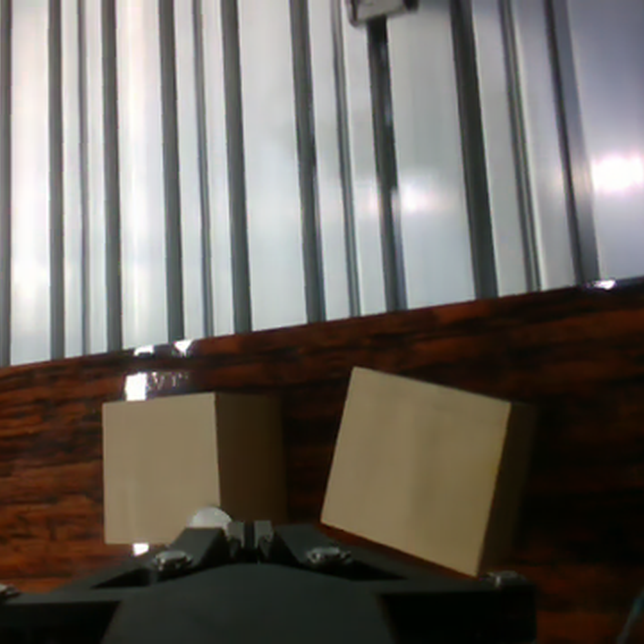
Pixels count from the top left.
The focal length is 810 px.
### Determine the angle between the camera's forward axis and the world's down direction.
25°.

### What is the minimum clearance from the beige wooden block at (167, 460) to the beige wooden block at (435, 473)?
43 mm.

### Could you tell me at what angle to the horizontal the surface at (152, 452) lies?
1°.

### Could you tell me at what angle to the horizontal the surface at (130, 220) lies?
0°.

